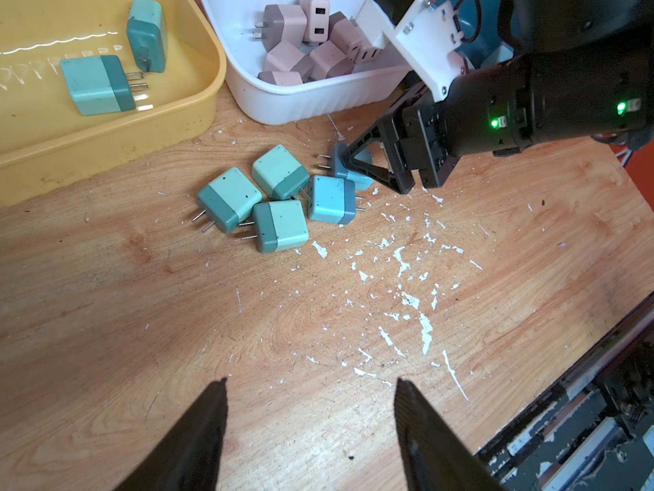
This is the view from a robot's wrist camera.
How should the gripper move sideways to get away from the yellow tub at pixel x=5, y=142: to the left or to the right?
Answer:
right
So if the yellow tub at pixel x=5, y=142 were to go to where the white bin at pixel x=272, y=104 is, what's that move in the camera's left/right, up/down and forward/back? Report lengths in cm.
Answer:
21.8 centimetres to the right; 4.8 centimetres up; 4.2 centimetres forward
